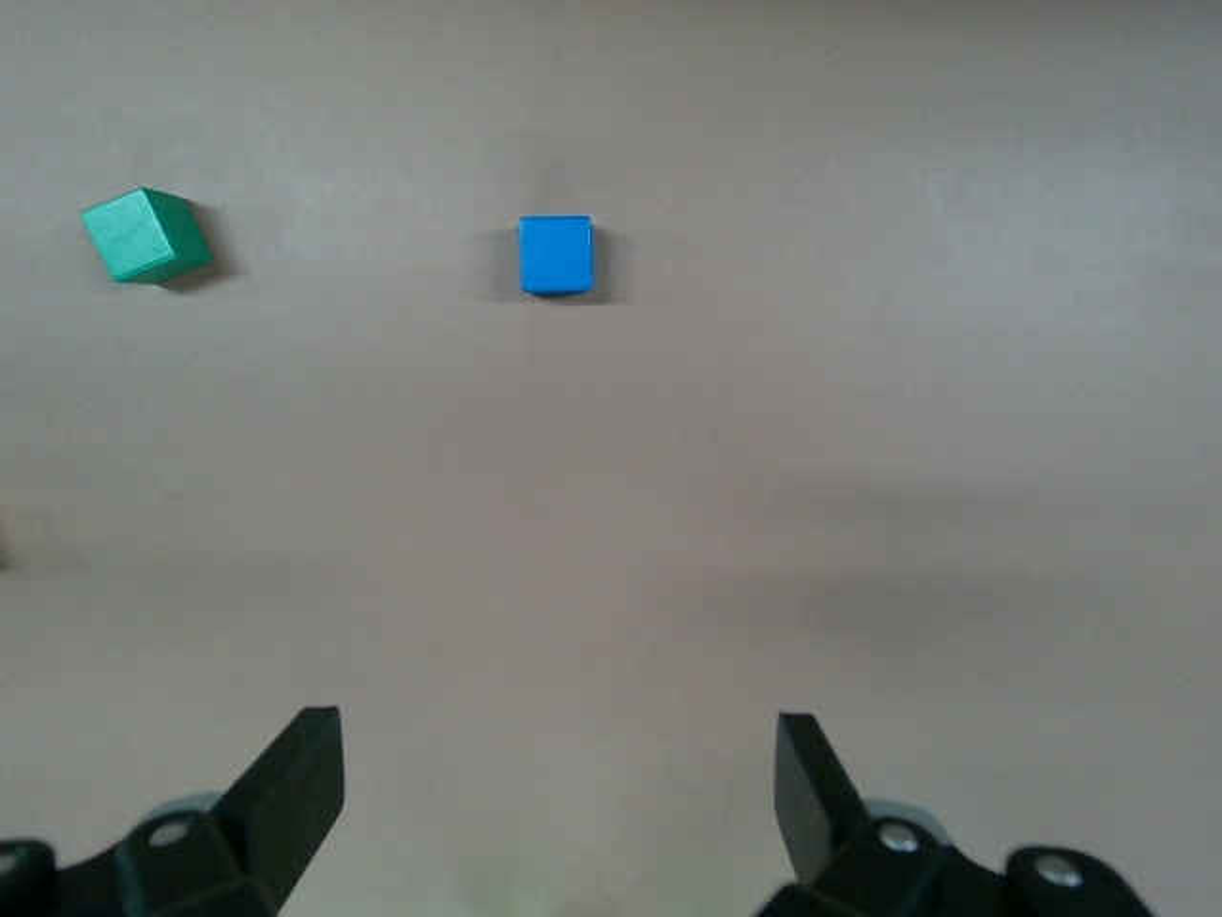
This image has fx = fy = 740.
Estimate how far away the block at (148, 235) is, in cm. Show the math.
Physical span ≈ 6.5 cm
Edge pixels: (102, 255), (193, 217)
Span in the image = √((193 − 102)² + (255 − 217)²) = 99 px
Depth = focal length × physical span / span in the image = 740 × 6.5 / 99 = 48.6 cm
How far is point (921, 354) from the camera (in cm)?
57.3
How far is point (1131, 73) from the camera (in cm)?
53.5
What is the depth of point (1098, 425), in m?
0.59
